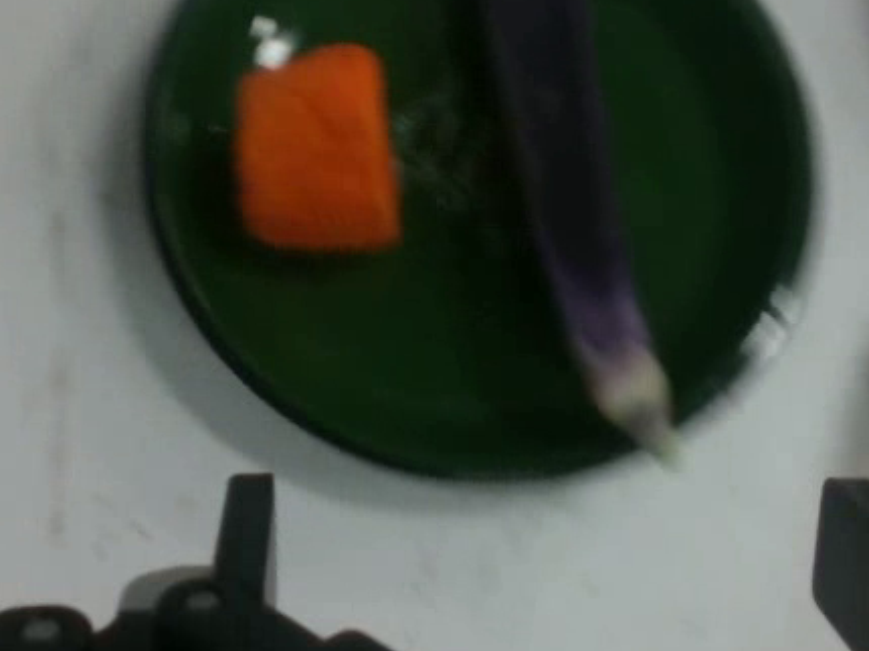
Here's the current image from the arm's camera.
Would a person facing the camera see the orange chunk to the right of the eggplant?
=> yes
Project the centers of the orange chunk and the eggplant onto the image's horizontal axis. Which end of the resulting interval, left or right, comes from the eggplant?
=> right
